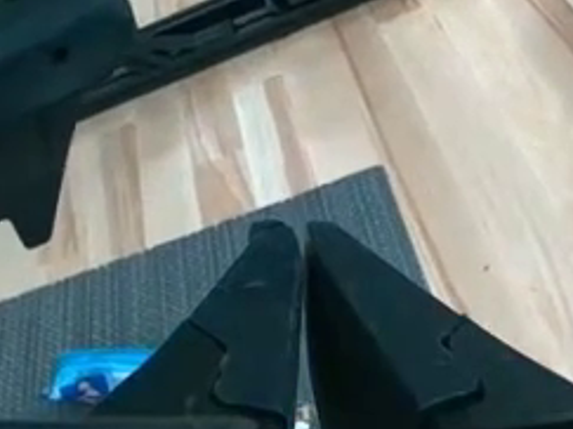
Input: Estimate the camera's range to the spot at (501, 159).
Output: The depth is 501 millimeters.
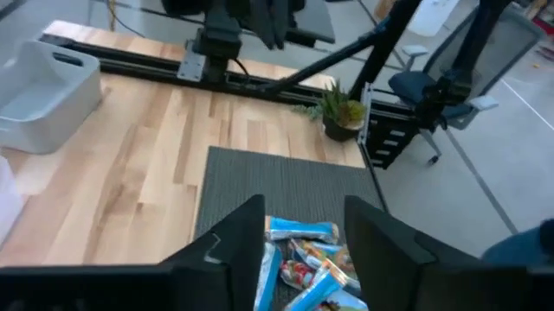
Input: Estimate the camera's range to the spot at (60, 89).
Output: The depth is 550 millimeters.
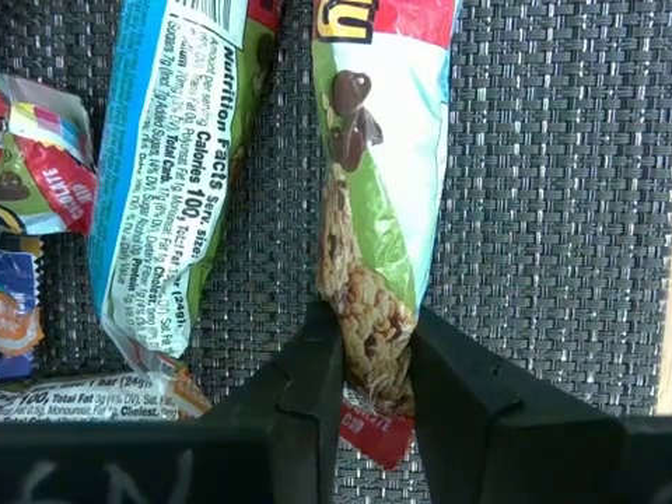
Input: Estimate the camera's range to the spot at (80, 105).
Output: The depth is 104 millimeters.
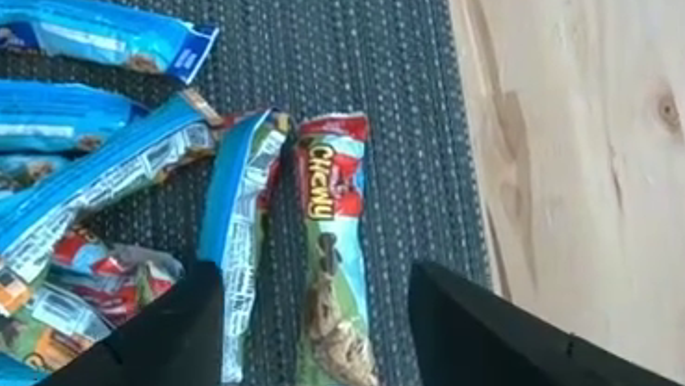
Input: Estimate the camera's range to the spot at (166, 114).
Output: The depth is 262 millimeters.
